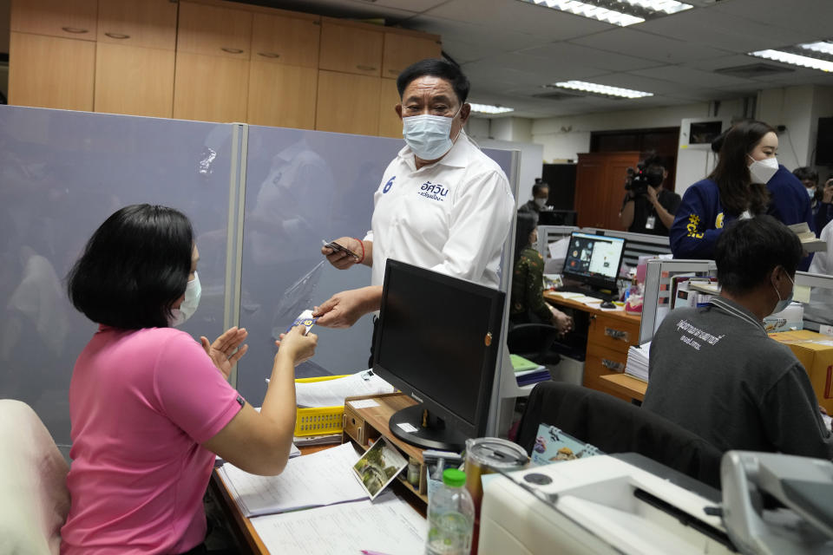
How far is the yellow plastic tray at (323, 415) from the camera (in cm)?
159.5
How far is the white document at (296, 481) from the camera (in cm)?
131.4
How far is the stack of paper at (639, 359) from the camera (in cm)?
254.1
